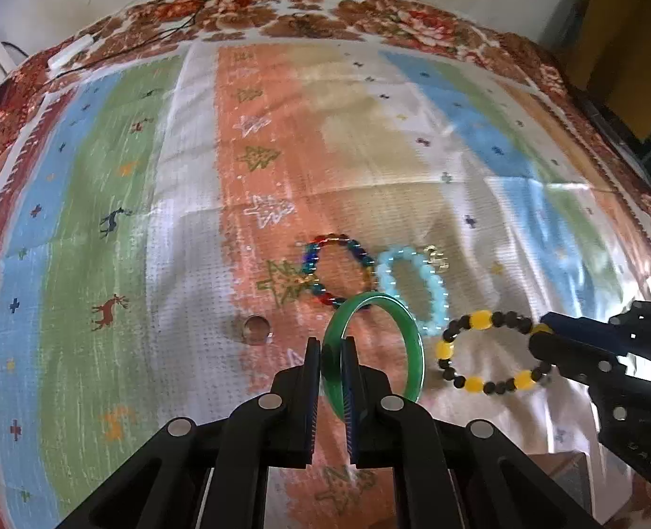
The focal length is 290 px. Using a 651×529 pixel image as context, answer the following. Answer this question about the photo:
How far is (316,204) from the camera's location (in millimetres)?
250

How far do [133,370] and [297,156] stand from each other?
0.779 feet

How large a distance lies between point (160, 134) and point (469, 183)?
35.6 centimetres

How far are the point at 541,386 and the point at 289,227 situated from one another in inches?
10.26

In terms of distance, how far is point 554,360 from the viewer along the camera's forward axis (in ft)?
0.354

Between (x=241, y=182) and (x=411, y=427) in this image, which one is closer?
(x=411, y=427)

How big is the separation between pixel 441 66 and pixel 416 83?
7.67 inches

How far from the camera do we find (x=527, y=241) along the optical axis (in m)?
0.269

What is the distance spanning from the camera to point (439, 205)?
0.878ft

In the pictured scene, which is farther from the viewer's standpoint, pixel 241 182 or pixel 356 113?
pixel 356 113

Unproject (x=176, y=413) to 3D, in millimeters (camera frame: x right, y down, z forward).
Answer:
(-94, 92, 148)

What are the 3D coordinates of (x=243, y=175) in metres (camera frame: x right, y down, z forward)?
(-0.076, -0.083, 0.255)

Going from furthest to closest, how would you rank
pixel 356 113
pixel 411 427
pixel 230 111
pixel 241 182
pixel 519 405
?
1. pixel 356 113
2. pixel 230 111
3. pixel 241 182
4. pixel 519 405
5. pixel 411 427

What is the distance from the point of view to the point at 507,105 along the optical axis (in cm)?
48.1

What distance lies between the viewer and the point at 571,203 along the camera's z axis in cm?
33.6

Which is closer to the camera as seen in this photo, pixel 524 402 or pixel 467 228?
pixel 524 402

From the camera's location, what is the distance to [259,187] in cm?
25.1

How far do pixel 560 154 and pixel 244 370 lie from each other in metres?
0.672

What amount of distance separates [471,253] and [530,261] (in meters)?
0.082

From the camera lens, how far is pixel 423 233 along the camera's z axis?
0.816 ft

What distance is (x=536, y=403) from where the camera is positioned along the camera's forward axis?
0.585 feet

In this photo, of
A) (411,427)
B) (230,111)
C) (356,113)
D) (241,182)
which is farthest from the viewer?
(356,113)

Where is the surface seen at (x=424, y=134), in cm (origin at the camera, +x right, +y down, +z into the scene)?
(12.4, -16.6, 32.7)
